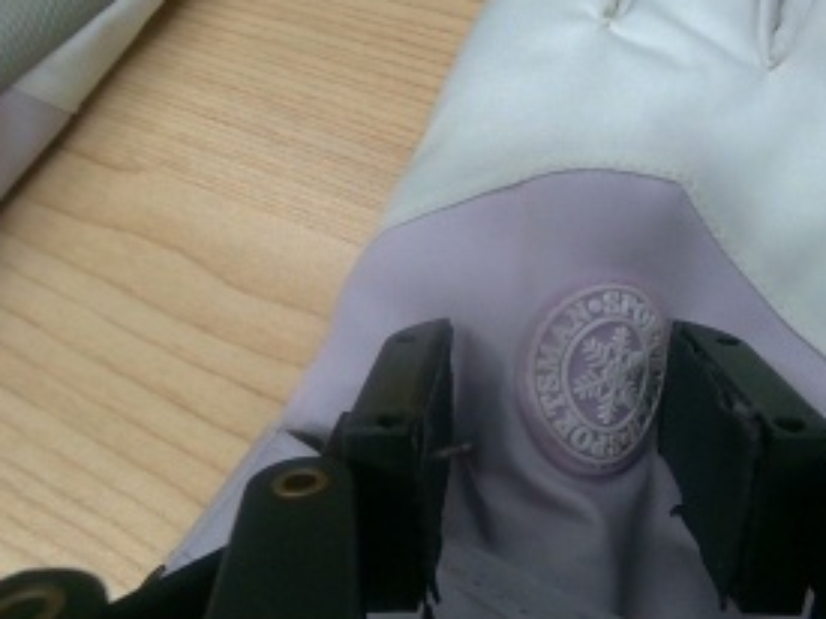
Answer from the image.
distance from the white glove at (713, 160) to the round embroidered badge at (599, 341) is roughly 4 centimeters
